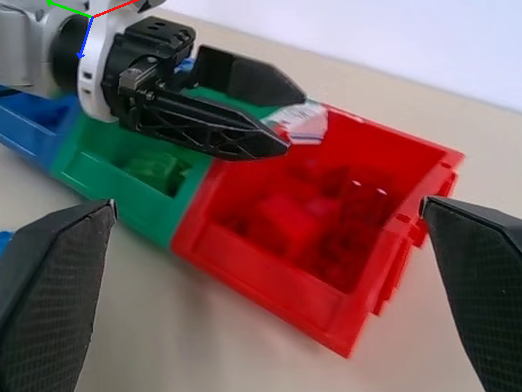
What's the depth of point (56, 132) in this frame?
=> 0.333 meters or so.
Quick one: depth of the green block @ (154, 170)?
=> Estimated at 0.322 meters.
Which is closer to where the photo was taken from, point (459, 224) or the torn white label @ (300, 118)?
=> Point (459, 224) is the nearer one.
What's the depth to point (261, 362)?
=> I'd say 0.248 meters.
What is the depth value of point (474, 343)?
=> Around 0.082 meters.
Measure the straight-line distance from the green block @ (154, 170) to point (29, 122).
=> Approximately 0.118 meters.
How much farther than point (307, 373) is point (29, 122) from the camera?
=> I'd say 0.104 meters.
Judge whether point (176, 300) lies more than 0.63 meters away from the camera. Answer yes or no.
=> no
